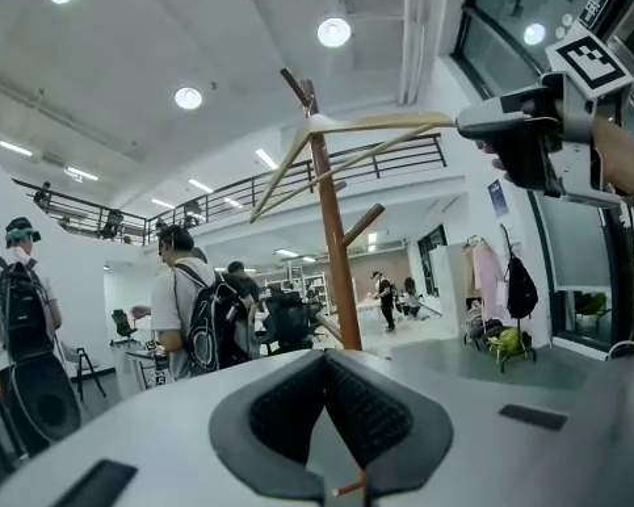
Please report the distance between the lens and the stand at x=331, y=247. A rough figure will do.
~35 centimetres

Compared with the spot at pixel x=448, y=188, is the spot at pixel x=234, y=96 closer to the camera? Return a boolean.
false

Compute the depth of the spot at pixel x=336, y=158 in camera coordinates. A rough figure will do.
~436 centimetres

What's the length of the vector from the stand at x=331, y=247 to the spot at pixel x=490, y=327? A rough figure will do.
~340 centimetres

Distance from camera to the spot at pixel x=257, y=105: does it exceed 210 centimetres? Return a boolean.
true

